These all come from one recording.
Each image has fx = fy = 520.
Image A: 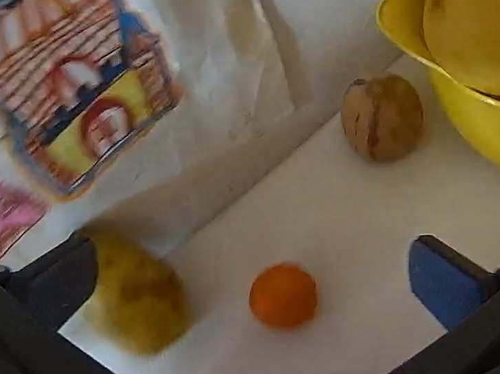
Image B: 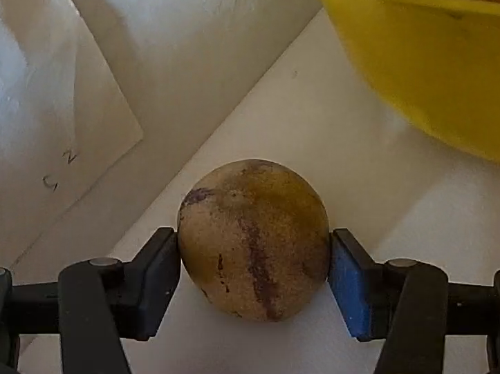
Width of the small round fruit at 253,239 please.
roughly 4.0 cm

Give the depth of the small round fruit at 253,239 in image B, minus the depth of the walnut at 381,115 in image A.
-14.4 cm

